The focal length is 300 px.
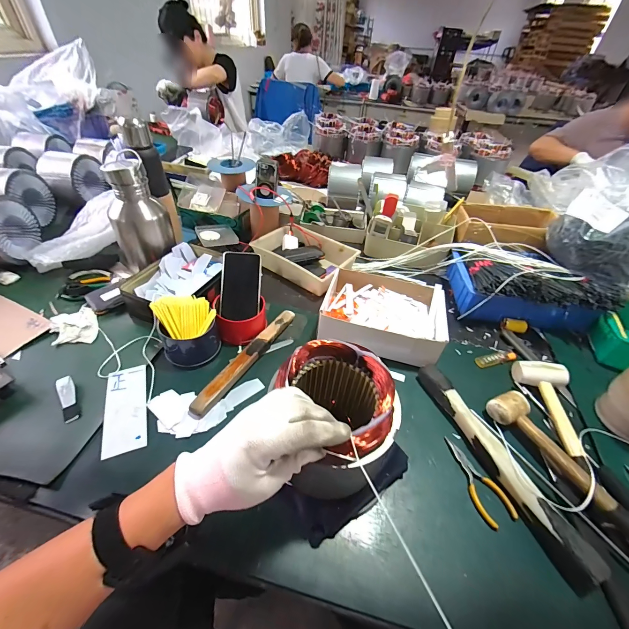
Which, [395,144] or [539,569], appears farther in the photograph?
[395,144]

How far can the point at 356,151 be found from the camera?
1339 mm

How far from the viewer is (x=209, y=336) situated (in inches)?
21.91

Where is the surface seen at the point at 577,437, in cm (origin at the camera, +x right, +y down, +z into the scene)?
(41.8, 19.5, 46.9)

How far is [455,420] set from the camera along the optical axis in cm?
48.7

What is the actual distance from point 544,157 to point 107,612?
2.494 m

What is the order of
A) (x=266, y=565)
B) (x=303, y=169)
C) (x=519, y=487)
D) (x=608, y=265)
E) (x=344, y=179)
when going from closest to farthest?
(x=266, y=565) → (x=519, y=487) → (x=608, y=265) → (x=344, y=179) → (x=303, y=169)

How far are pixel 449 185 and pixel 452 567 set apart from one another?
969 mm

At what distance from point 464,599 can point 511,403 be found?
0.280 m

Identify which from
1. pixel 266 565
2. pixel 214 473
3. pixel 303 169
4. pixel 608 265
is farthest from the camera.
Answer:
pixel 303 169

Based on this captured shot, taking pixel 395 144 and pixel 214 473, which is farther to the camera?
pixel 395 144

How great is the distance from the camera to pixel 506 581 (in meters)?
0.360

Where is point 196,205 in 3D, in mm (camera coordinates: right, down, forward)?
(-346, -318, 866)

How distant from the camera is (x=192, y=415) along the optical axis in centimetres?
46.6

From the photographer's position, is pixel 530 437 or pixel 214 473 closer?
pixel 214 473

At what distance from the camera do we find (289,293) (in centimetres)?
72.2

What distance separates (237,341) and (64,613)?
1.314 ft

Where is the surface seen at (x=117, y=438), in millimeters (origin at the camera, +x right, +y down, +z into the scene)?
(-293, 184, 438)

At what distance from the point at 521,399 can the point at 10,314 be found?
3.158ft

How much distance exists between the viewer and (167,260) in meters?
0.679

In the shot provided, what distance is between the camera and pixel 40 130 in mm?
1065

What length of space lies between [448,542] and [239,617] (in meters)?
0.850

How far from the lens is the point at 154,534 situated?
0.251m
